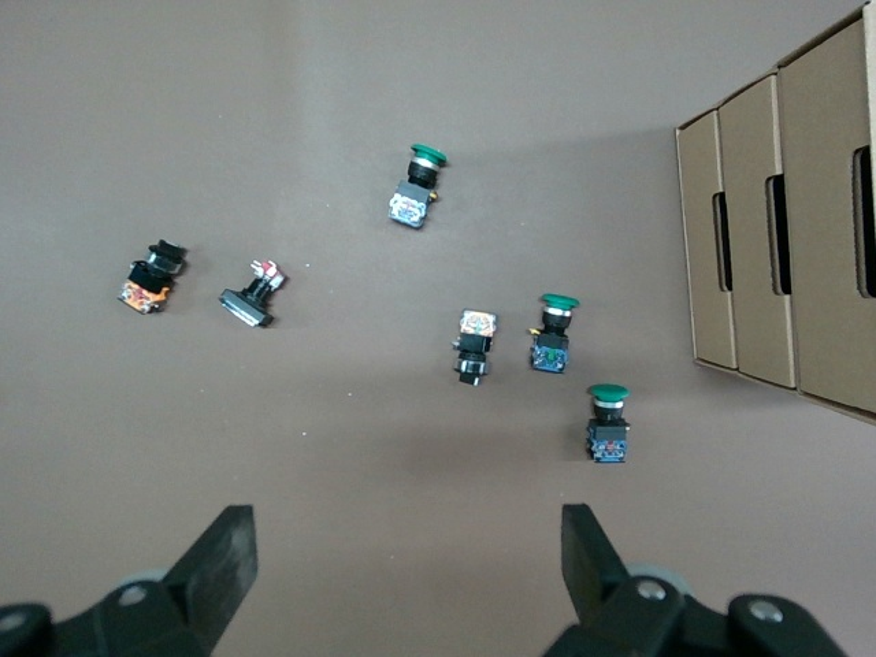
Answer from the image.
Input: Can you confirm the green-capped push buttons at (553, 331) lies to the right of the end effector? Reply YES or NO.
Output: YES.
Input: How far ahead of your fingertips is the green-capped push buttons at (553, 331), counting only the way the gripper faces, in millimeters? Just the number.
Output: 389
